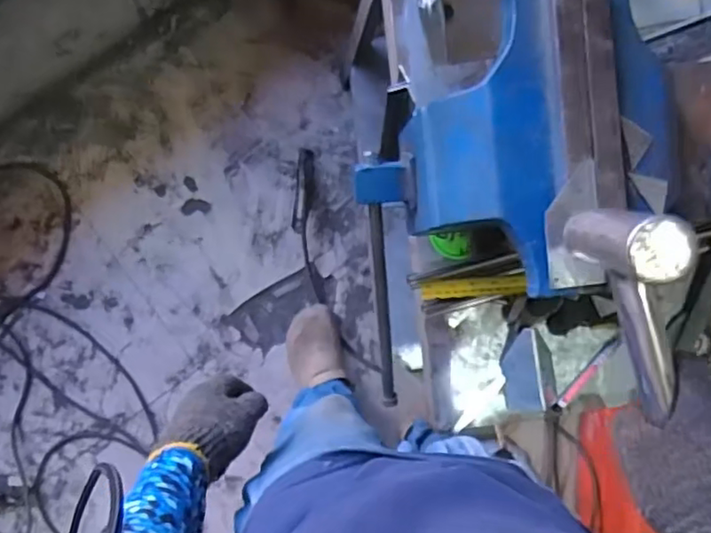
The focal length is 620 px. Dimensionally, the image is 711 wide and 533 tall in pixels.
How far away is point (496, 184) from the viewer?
52.3cm

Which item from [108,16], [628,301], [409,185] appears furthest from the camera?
[108,16]

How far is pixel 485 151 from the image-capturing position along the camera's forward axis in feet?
1.728

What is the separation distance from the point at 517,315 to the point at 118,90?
0.889 meters

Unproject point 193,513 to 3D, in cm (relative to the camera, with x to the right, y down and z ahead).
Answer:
(-12.8, 19.5, 48.7)

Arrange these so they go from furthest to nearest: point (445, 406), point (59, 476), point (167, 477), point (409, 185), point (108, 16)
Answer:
point (59, 476)
point (108, 16)
point (445, 406)
point (409, 185)
point (167, 477)

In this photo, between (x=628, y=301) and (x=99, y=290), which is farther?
(x=99, y=290)

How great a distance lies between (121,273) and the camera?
4.057 feet

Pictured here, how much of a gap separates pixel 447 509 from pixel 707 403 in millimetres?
173

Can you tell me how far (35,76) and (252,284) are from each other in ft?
1.768

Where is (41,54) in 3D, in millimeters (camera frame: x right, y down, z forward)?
(-537, -362, 1073)

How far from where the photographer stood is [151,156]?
48.79 inches

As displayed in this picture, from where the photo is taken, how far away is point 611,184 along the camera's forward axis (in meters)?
0.509

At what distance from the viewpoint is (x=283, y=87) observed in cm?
126.6

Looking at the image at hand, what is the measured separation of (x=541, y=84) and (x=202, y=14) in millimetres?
904

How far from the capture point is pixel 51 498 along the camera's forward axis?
122.5cm

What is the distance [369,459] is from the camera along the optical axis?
505mm

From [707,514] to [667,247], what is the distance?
0.157m

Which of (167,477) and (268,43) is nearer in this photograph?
(167,477)

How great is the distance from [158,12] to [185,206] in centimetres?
36.3

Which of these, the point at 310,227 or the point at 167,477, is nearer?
the point at 167,477

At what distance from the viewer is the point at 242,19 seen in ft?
4.034

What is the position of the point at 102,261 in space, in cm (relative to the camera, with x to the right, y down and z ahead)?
(-50.2, -1.0, 123.5)
